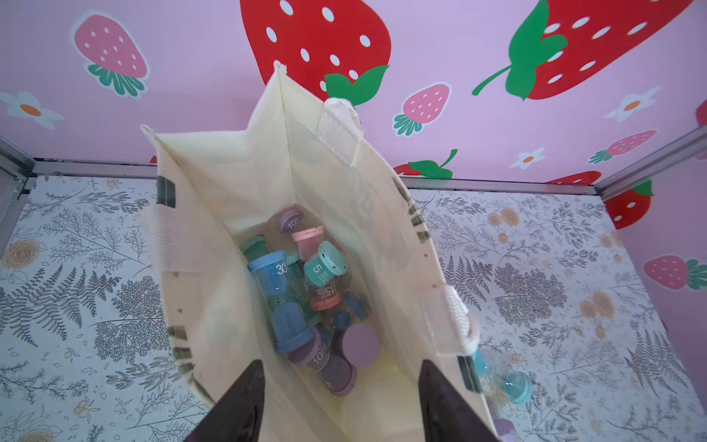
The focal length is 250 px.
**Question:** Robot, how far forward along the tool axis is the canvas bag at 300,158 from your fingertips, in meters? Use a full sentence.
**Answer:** The forward distance from the fingertips along the approach axis to the canvas bag at 300,158 is 0.192 meters.

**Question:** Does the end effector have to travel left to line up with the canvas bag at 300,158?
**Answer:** yes

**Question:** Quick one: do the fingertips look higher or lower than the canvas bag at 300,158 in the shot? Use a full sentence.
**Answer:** In the shot, the fingertips appear lower than the canvas bag at 300,158.

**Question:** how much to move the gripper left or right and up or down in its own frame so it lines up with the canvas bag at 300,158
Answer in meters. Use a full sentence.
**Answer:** The sideways and vertical offset from the gripper's axis to the canvas bag at 300,158 is 0.045 meters to the left and 0.033 meters up.

